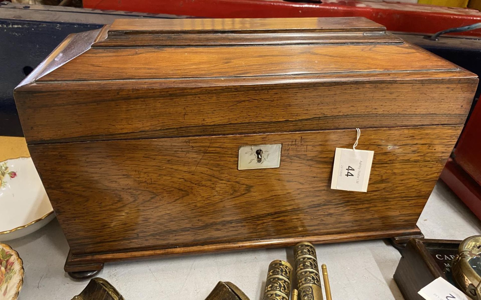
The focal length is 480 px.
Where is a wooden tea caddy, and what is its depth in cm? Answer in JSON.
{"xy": [220, 98], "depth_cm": 31.9}
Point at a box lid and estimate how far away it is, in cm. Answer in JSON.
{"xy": [237, 81], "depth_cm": 31.8}
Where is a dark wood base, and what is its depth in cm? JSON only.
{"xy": [97, 260], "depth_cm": 37.5}
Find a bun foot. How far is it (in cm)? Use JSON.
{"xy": [81, 268], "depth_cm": 37.6}
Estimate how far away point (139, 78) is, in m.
0.32
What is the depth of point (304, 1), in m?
0.51
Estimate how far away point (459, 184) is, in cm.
46.5
